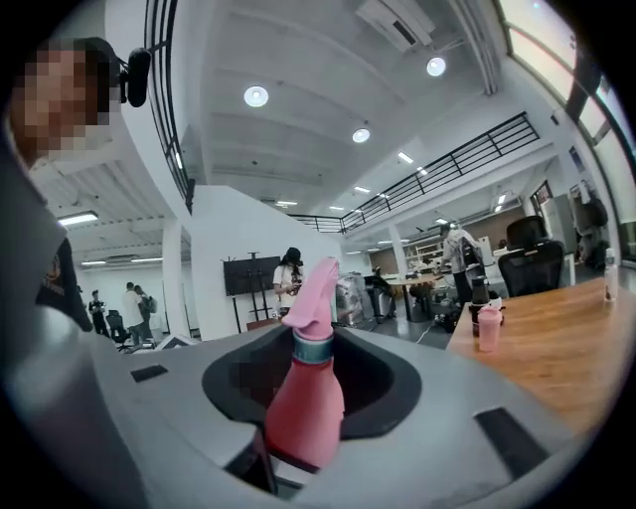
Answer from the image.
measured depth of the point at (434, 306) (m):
2.26
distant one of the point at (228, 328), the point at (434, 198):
point at (434, 198)
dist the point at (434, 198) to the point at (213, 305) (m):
5.56
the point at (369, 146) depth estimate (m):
3.77
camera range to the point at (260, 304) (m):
2.81
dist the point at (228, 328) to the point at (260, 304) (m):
0.80
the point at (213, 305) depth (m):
2.45
